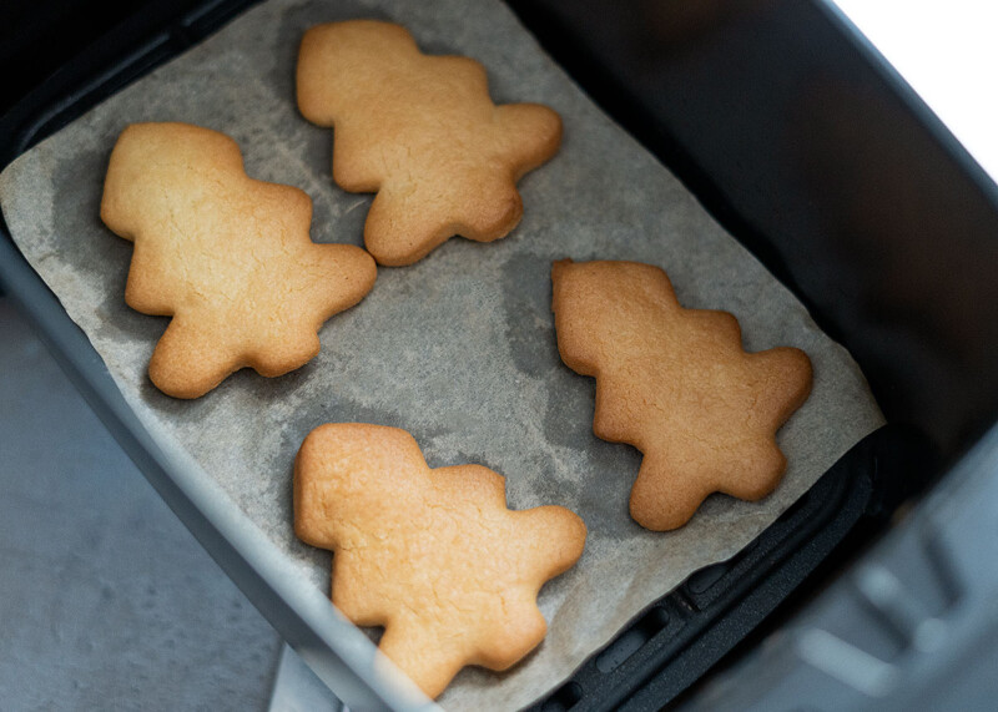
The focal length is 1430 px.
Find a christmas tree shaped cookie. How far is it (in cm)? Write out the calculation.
Pixel: (429, 551)
Endpoints: (300, 452), (542, 636)
Span in the image = √((542 - 300)² + (636 - 452)²) = 304 px
True span ≈ 7.6 cm
Distance from the camera = focal length × true span / span in the image = 1430 × 7.6 / 304 = 35.8 cm
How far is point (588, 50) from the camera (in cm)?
41.7
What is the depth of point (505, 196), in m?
0.40
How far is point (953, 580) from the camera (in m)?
0.30
